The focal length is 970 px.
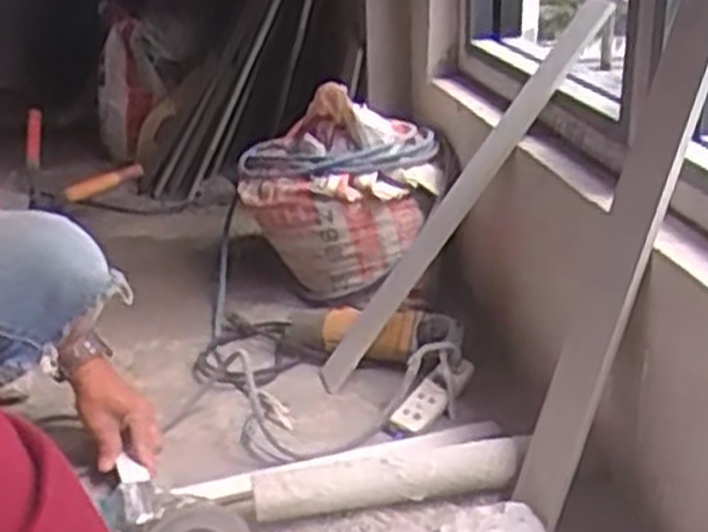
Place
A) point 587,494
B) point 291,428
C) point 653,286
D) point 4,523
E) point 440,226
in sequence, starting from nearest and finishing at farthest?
point 4,523
point 653,286
point 587,494
point 291,428
point 440,226

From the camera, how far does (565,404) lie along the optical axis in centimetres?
108.8

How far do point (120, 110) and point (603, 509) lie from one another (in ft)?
4.229

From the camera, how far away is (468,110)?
1.276 m

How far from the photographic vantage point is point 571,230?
1.018 meters

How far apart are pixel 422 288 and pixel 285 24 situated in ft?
1.762

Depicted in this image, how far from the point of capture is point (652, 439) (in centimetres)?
94.4

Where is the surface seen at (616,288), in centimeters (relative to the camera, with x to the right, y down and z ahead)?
(26.1, 2.2, 96.2)

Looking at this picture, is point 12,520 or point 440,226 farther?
point 440,226

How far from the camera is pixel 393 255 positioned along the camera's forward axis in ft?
4.364

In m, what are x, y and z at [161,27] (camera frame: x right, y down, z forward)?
(-0.367, -0.453, 1.859)

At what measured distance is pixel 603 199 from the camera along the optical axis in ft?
3.070

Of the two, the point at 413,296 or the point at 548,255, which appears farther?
the point at 413,296

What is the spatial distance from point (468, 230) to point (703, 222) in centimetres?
43.6

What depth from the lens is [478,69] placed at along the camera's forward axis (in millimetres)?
1279

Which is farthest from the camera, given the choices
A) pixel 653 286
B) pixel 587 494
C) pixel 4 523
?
pixel 587 494

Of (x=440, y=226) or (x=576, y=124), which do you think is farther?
(x=440, y=226)

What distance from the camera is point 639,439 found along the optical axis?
969 mm

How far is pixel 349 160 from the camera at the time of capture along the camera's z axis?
1.300m

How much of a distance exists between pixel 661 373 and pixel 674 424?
49 millimetres

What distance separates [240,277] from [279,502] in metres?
0.675

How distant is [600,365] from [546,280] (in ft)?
0.417

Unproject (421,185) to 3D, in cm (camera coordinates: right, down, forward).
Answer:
(9.0, -10.7, 130.0)
